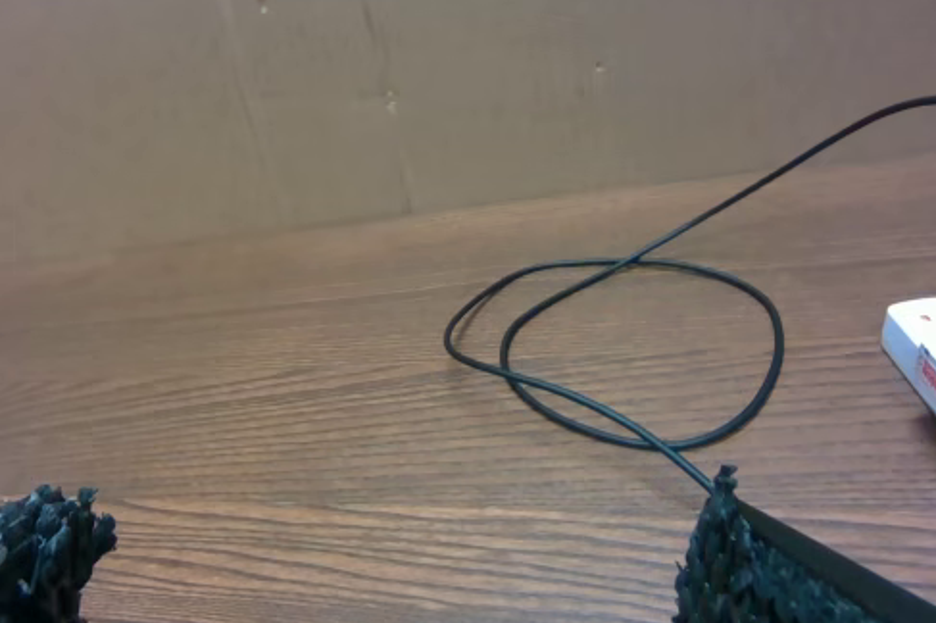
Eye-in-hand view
how far to the power strip from the fingertips
Use a full sentence. Answer: Measured at the fingertips, my distance to the power strip is 0.303 m.
